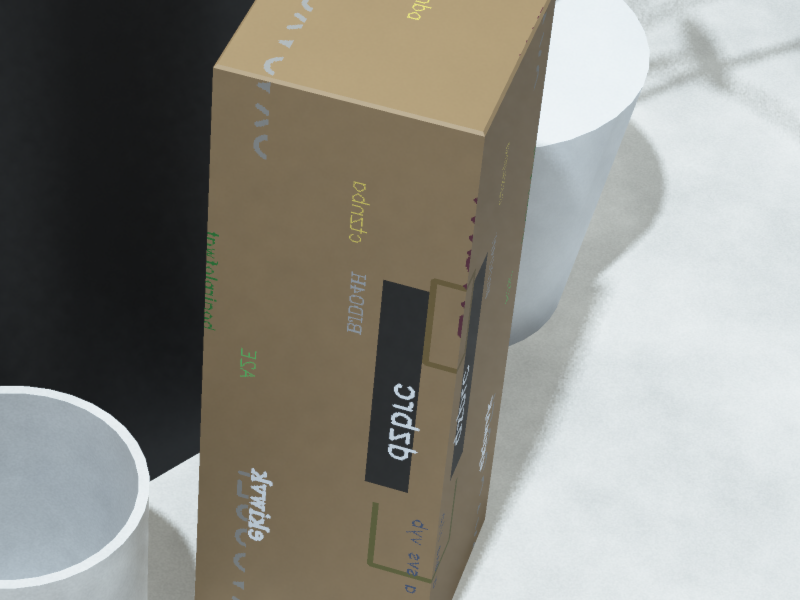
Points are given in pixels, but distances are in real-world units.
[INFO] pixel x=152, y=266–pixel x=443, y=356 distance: 12 cm
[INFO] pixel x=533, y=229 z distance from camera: 88 cm
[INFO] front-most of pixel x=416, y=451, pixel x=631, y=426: pixel x=416, y=451
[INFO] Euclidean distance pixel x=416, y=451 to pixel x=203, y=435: 6 cm
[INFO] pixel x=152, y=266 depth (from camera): 81 cm
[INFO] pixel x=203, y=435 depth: 78 cm
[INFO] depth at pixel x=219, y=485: 79 cm
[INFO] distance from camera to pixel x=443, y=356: 73 cm
